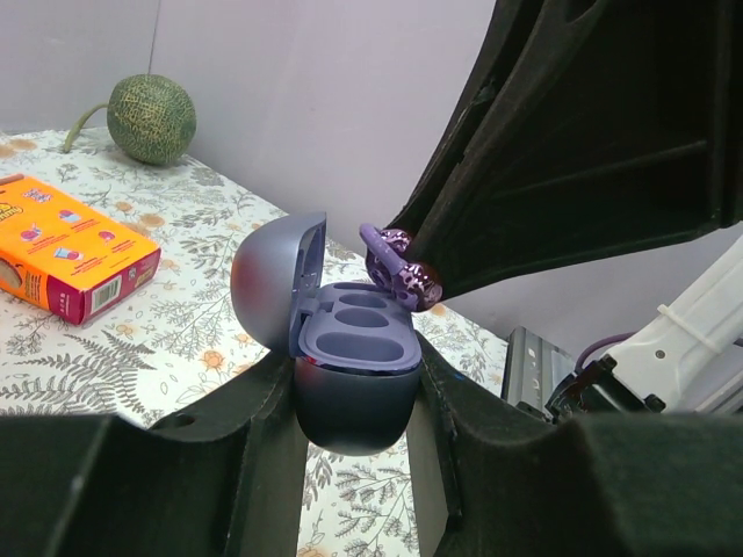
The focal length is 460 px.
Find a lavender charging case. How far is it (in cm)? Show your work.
Pixel: (350, 337)
Edge pixels: (269, 223), (396, 440)
Apparent size = √((396 - 269)² + (440 - 223)²) = 251 px
Real size ≈ 5.7 cm
Depth = focal length · real size / apparent size = 460 · 5.7 / 251 = 10.4 cm
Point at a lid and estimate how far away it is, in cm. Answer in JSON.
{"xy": [264, 284], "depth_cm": 9.5}
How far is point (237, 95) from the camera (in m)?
0.728
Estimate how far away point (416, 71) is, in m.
0.625
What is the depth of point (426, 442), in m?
0.099
